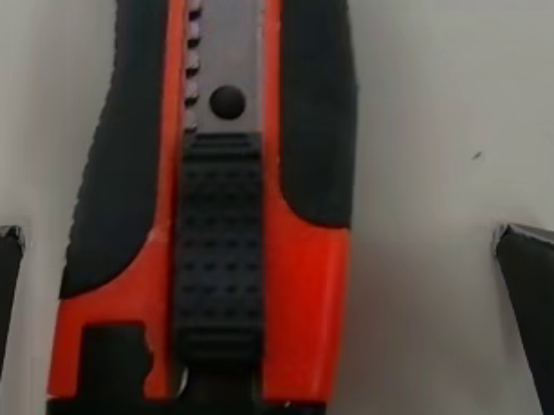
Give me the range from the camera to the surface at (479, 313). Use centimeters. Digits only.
11
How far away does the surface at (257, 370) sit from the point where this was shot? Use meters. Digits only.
0.09
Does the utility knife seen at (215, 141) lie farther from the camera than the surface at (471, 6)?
No
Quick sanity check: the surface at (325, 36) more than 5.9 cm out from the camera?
Yes
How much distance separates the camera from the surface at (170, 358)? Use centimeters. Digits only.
9
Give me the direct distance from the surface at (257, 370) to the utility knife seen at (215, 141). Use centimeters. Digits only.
3
